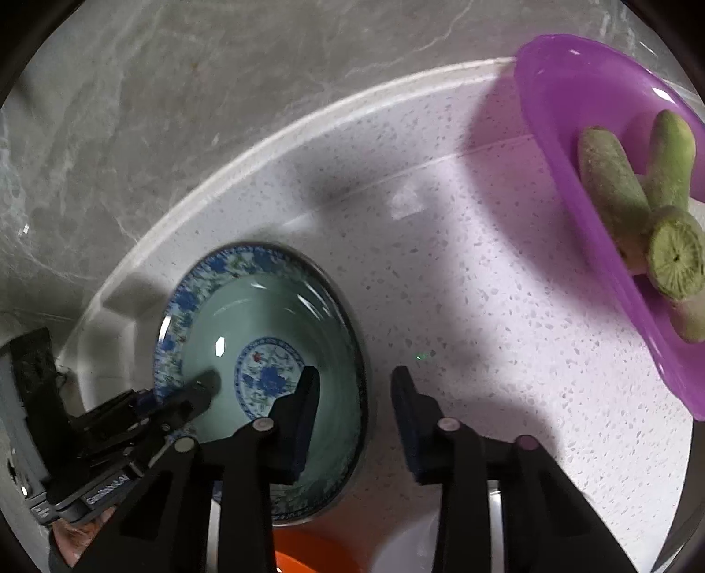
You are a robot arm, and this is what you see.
The scene depth at the celadon-green bowl @ (282, 318) is 15 centimeters.
Of the point at (529, 420) and the point at (205, 210), the more remote from the camera is the point at (205, 210).
The celadon-green bowl @ (282, 318) lies at a distance from the point at (507, 98) of about 19 centimeters.
The camera sees the point at (306, 359) at a depth of 14 centimeters.
